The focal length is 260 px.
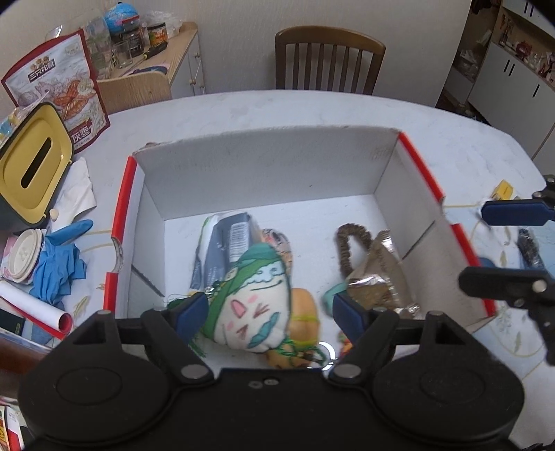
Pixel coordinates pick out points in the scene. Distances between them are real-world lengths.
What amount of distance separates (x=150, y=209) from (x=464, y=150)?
571mm

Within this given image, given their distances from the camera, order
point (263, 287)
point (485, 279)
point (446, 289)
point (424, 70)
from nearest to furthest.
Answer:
point (485, 279), point (263, 287), point (446, 289), point (424, 70)

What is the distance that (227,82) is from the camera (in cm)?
99.2

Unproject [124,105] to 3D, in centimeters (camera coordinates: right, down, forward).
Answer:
(-31.8, -28.2, 43.6)

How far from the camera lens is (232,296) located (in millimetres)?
156

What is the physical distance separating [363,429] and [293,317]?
0.518ft

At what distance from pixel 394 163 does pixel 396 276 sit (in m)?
0.13

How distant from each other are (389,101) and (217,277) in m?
0.52

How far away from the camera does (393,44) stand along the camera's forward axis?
847 mm

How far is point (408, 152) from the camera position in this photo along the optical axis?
22.6 cm

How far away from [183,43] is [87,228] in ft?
2.23

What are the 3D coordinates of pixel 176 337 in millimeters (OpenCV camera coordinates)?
(-32, 34, 78)

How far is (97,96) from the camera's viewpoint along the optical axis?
33.8 centimetres

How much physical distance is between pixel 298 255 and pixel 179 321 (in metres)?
0.18

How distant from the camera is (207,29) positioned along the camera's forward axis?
0.76 m

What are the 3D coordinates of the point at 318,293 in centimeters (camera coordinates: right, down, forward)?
(4.7, 5.7, 25.4)

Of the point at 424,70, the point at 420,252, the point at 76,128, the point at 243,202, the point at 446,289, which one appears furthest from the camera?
the point at 424,70

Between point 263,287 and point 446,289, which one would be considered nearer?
point 263,287

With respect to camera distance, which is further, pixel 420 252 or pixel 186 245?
pixel 186 245

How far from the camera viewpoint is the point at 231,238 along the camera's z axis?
209mm

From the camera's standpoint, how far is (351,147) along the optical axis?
25.0 cm

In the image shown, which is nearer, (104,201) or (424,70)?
(104,201)

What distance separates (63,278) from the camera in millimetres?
224
